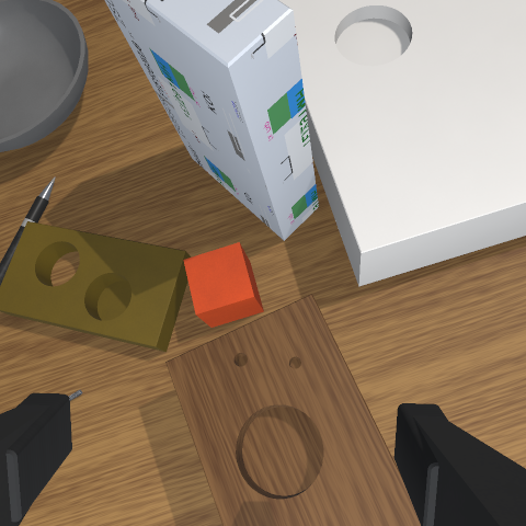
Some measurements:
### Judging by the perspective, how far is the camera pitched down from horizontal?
68°.

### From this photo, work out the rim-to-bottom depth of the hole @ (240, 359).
1.0 centimeters.

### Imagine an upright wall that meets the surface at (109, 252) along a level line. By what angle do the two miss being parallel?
90°.

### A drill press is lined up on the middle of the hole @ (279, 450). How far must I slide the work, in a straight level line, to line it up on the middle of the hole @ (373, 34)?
22.3 centimeters.

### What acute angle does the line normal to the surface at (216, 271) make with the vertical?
0°.

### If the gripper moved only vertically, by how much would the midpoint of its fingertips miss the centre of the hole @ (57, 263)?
17.1 centimeters.

